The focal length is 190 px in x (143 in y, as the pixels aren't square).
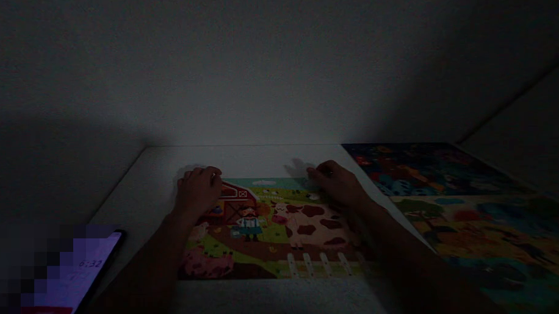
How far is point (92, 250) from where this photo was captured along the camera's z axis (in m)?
0.231

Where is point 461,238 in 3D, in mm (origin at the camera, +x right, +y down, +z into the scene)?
(288, 177, 374)

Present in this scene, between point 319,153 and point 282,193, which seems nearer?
point 282,193

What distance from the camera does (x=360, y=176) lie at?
482 millimetres

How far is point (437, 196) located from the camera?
1.507ft

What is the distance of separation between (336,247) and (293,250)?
0.228 ft

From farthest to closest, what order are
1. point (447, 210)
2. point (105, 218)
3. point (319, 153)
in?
point (319, 153) → point (447, 210) → point (105, 218)

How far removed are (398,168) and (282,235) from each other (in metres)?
0.377

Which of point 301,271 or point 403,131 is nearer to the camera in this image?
point 301,271

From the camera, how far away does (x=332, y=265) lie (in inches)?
11.61

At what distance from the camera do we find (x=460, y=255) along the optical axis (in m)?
0.345

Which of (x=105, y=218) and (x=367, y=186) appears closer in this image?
(x=105, y=218)

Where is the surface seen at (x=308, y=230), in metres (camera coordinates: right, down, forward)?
(0.046, 0.166, 0.338)

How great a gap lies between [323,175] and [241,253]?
23.3 centimetres

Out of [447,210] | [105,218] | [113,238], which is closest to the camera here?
[113,238]

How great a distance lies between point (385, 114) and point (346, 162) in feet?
0.816

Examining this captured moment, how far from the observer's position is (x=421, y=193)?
1.518 feet

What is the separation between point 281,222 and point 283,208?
34 mm

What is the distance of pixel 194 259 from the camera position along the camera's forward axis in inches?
10.44

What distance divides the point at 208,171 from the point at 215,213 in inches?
4.26

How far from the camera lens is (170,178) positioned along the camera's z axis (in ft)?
1.317

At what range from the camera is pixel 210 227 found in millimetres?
311

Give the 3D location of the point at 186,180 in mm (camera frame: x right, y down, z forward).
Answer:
(-180, 63, 343)
